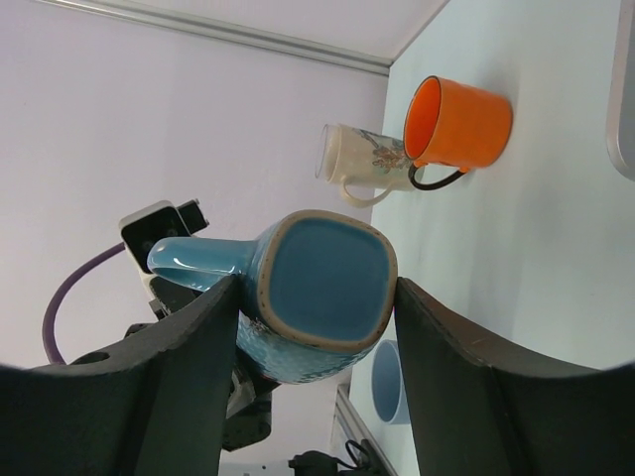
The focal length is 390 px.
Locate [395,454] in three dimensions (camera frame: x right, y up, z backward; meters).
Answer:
(0.108, -0.315, -0.566)

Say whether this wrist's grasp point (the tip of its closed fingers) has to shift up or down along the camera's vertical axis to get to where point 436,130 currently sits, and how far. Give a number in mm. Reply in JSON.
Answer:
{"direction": "up", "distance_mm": 126}

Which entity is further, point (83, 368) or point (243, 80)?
point (243, 80)

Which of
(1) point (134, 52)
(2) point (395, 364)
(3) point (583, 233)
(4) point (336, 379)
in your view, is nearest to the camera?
(3) point (583, 233)

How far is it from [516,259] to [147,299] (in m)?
0.69

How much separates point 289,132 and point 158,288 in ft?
2.07

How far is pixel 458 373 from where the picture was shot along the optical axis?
0.241 feet

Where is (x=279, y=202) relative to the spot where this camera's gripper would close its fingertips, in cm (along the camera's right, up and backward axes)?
(-9.0, 9.7, -68.1)

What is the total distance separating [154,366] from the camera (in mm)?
69

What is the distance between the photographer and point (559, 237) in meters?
0.32

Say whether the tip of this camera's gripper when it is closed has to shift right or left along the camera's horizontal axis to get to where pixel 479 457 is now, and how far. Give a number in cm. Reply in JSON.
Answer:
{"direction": "right", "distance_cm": 3.0}

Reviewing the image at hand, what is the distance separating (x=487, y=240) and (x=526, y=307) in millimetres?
91

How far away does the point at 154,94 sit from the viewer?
77.4 centimetres

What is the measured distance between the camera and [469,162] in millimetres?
418

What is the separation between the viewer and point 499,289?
0.39m

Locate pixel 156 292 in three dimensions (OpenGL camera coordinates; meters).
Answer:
(-0.109, -0.034, -0.253)

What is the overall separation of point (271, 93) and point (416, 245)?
0.47 meters

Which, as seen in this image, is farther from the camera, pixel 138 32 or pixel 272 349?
pixel 138 32

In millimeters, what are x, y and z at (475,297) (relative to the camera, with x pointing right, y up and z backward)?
(169, -62, -424)

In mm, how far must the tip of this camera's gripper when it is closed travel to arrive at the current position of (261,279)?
28

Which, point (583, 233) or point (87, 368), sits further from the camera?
point (583, 233)

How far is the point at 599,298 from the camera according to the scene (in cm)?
27.8

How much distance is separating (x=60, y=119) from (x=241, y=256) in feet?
2.62

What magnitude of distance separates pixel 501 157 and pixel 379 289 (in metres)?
0.34

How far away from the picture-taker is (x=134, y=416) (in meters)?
0.06

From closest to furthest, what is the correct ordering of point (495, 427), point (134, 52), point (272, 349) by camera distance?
point (495, 427), point (272, 349), point (134, 52)

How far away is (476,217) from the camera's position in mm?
441
